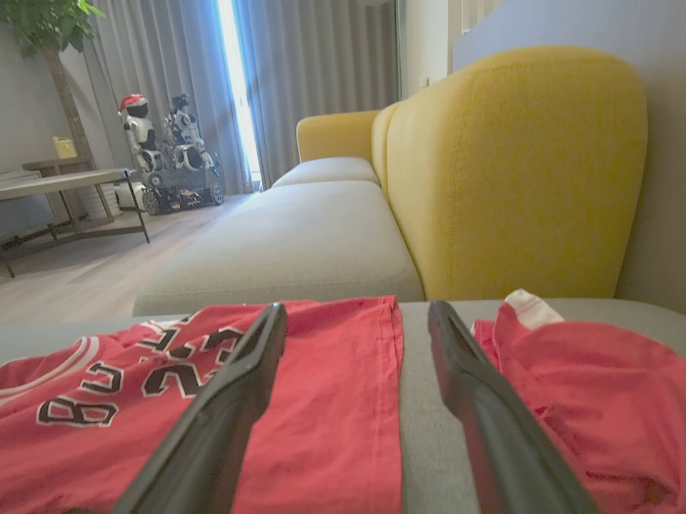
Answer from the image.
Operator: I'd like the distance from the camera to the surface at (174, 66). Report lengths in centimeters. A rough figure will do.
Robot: Roughly 352 centimeters.
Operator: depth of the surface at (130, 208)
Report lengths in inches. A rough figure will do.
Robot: I'd estimate 136 inches.
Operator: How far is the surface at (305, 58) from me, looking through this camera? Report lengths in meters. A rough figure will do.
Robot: Estimated at 3.47 meters.
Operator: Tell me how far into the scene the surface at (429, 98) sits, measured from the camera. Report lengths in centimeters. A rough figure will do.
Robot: Estimated at 71 centimeters.
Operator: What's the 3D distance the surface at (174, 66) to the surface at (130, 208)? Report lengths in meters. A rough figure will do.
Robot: Estimated: 1.42 meters.
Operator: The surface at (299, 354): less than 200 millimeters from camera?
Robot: no
